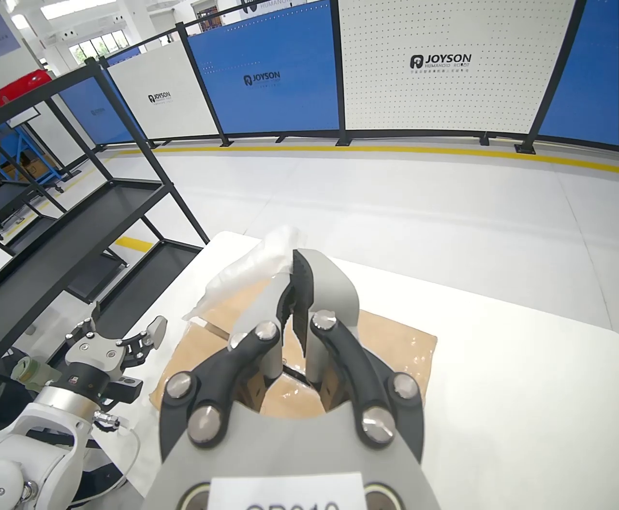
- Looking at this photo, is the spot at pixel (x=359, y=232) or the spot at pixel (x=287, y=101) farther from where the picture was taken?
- The spot at pixel (x=287, y=101) is more distant.
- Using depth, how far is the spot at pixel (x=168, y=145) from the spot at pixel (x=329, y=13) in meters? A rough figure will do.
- Approximately 2.3 m.
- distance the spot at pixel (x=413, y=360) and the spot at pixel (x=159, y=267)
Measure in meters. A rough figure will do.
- Approximately 1.1 m.
